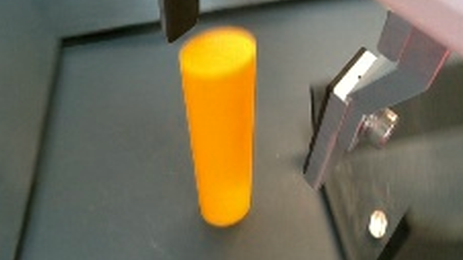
Prompt: Do you know how wide the orange-yellow peg at [218, 66] is? A rough figure will do. Answer in a sentence.
Response: It's about 0.03 m across.

Prompt: Looking at this photo, what's the depth of the orange-yellow peg at [218, 66]? A rough figure will do. Answer in a sentence.
Response: It's roughly 0.14 m from the lens.

